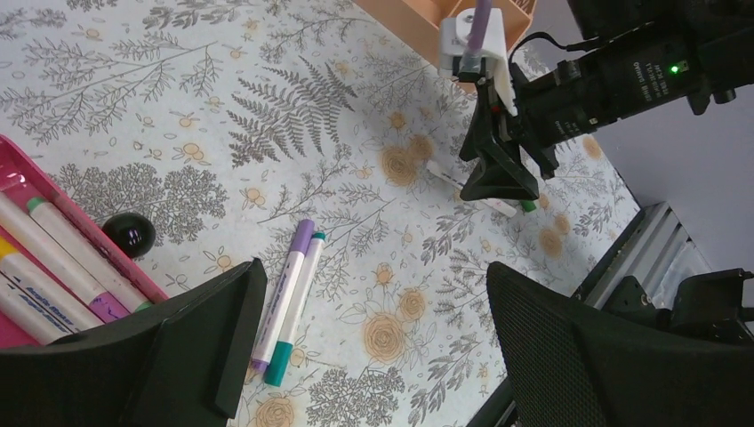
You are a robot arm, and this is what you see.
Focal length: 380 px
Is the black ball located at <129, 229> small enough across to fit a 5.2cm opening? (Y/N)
Y
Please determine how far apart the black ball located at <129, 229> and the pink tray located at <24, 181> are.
7.2cm
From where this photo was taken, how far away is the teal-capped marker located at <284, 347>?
28.1cm
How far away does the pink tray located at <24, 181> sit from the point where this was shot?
23.7cm
